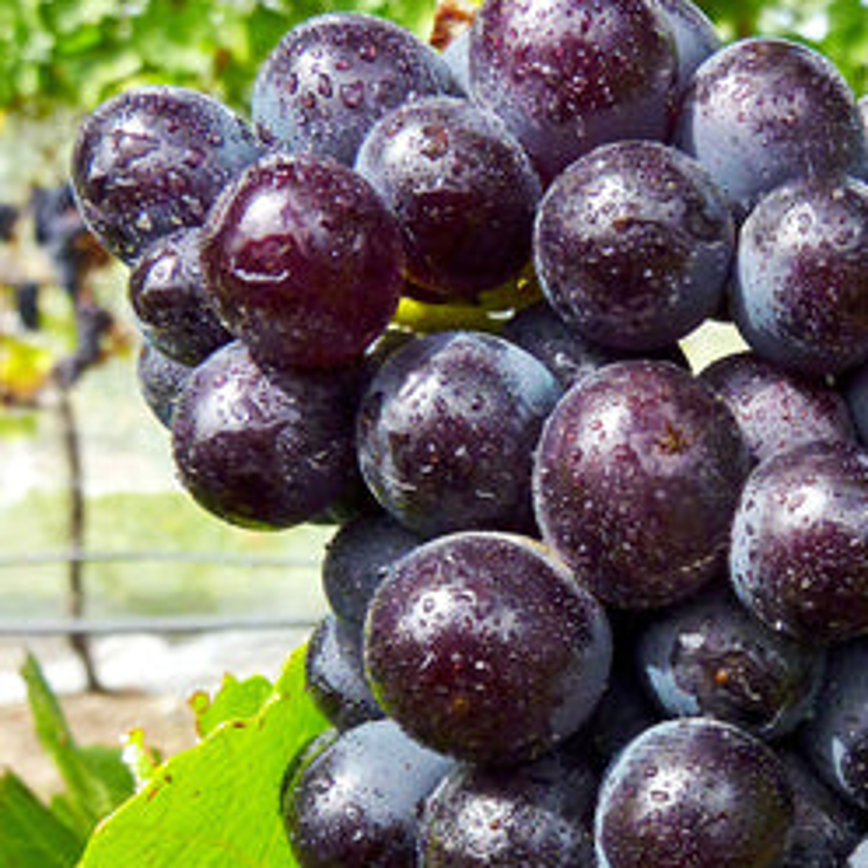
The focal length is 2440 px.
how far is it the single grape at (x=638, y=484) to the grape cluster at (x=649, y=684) 2.4 cm
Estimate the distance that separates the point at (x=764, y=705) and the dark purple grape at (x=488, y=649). 2.8 cm
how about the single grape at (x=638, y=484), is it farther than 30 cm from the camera no
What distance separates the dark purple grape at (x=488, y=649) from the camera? 21.1 cm
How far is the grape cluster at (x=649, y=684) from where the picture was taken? 22.9 cm
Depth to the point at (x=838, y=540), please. 21.2 cm
